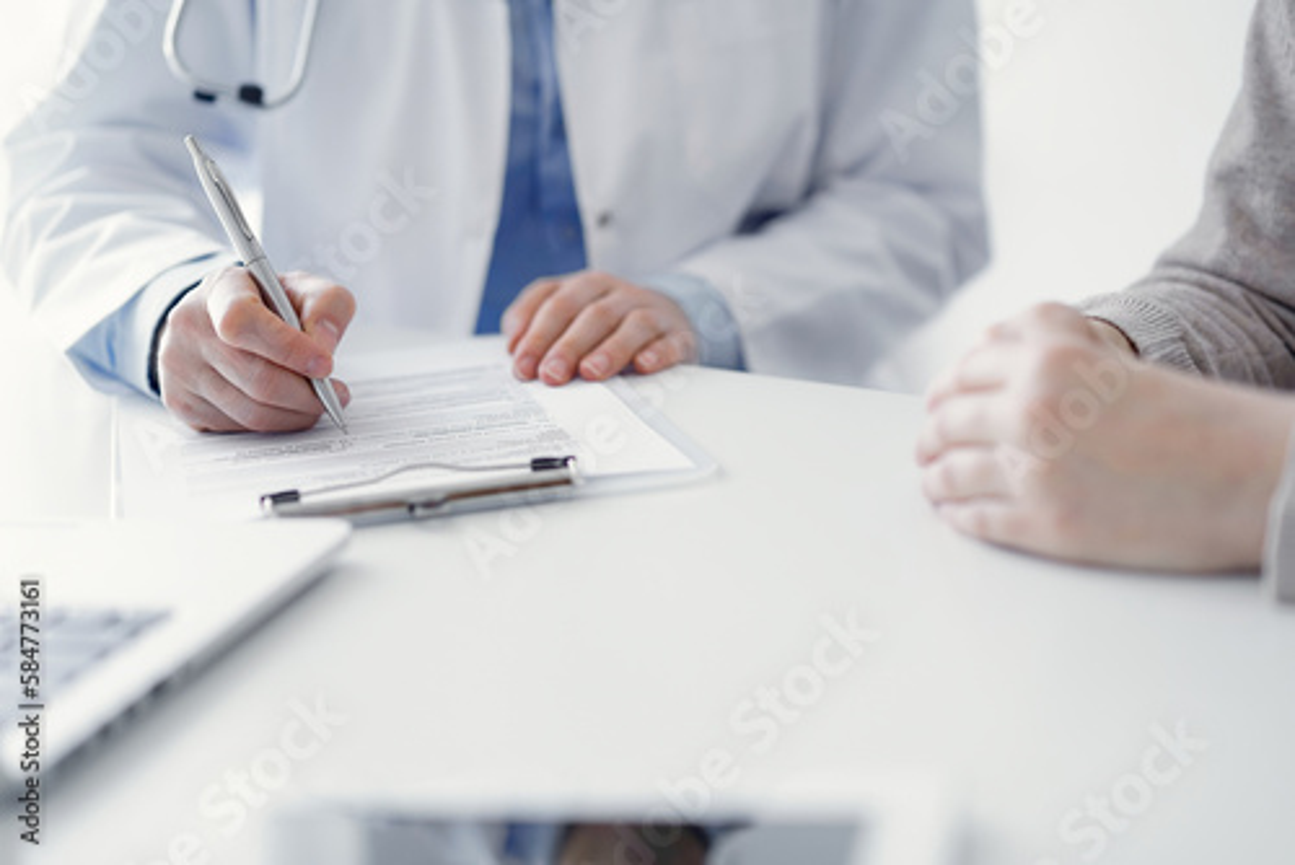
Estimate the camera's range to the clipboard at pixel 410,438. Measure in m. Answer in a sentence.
The clipboard at pixel 410,438 lies at roughly 0.799m from the camera.

